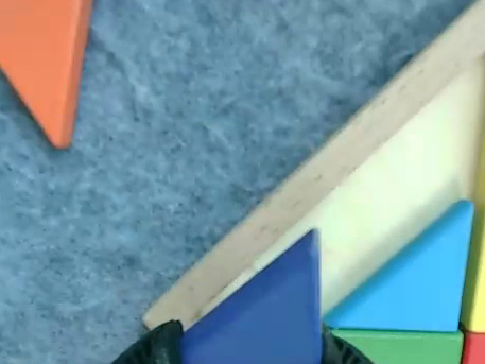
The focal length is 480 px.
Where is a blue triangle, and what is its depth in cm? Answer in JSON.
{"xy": [414, 293], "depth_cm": 12.2}
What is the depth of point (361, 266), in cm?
12.7
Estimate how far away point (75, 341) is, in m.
0.138
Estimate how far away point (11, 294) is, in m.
0.135
